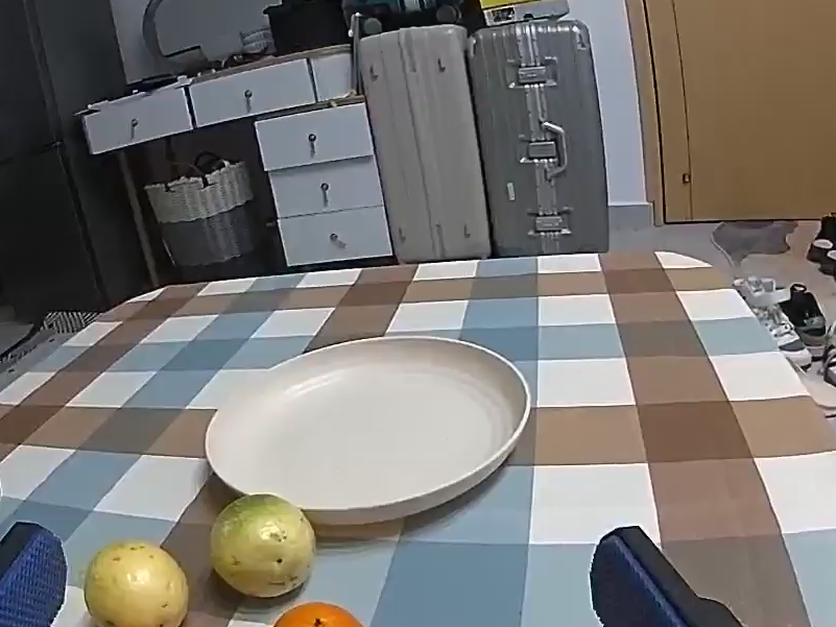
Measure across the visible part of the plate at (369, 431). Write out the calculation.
Real size ≈ 19.5 cm
Edge pixels: (207, 455), (529, 406)
Size in pixels = sqrt((529 - 207)^2 + (455 - 406)^2) = 326 px
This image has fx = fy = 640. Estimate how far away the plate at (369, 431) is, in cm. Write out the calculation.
Depth = focal length * real size / size in pixels = 640 * 19.5 / 326 = 38.3 cm
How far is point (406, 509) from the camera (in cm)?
30.5
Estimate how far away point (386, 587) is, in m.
0.284
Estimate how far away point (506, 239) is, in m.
1.824
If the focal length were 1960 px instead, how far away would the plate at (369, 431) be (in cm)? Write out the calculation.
Depth = focal length * real size / size in pixels = 1960 * 19.5 / 326 = 117.2 cm
